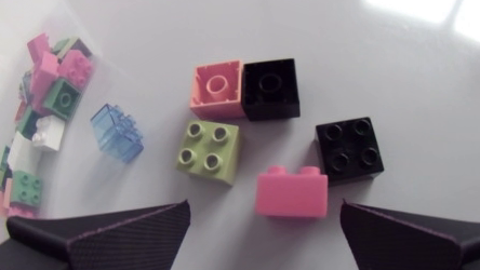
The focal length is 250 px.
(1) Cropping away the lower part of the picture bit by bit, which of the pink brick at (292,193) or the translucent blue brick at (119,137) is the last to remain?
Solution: The translucent blue brick.
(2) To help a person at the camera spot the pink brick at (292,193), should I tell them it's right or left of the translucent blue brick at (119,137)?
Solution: Right.
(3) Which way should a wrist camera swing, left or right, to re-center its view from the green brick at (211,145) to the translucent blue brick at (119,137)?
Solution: Left.
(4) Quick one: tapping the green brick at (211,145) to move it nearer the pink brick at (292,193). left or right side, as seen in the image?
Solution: Left.
